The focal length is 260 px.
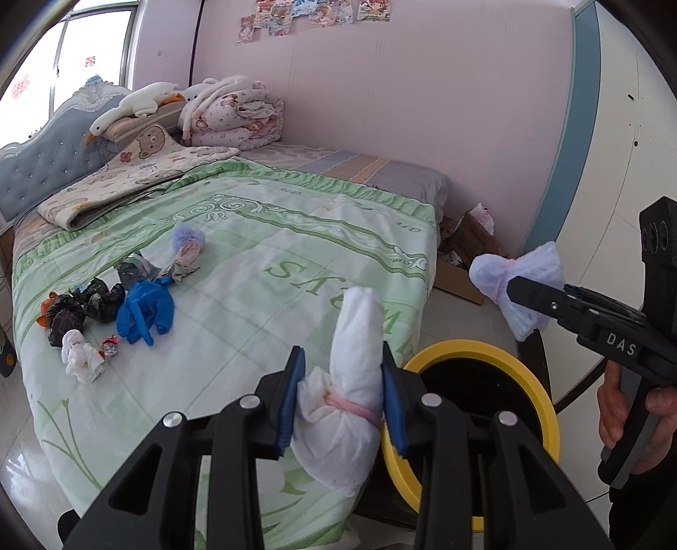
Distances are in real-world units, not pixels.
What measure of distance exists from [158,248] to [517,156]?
5.667 feet

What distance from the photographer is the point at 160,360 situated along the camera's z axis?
0.245 m

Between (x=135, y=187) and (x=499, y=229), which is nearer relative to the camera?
(x=135, y=187)

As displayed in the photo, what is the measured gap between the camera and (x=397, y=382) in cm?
8.9

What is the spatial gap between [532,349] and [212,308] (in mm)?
1259

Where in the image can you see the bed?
(262, 237)

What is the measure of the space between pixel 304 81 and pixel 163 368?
6.208 ft

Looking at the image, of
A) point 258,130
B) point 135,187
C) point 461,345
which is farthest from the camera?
point 258,130

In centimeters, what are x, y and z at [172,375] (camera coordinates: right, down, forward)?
(-18.4, 9.6, 23.2)

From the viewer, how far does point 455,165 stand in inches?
52.78

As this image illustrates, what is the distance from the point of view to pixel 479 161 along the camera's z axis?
1259mm

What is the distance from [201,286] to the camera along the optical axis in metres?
0.360

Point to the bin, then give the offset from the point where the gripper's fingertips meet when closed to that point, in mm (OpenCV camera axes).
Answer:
(487,351), offset (227, 62, 214)

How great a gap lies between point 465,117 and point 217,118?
144.1cm

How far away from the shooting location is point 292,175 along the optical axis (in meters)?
0.891

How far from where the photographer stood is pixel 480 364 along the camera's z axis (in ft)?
1.143

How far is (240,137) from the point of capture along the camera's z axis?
50.29 inches

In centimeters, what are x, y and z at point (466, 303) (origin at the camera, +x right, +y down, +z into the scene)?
(70.7, 8.7, 132.8)

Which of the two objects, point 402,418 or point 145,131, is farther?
point 145,131
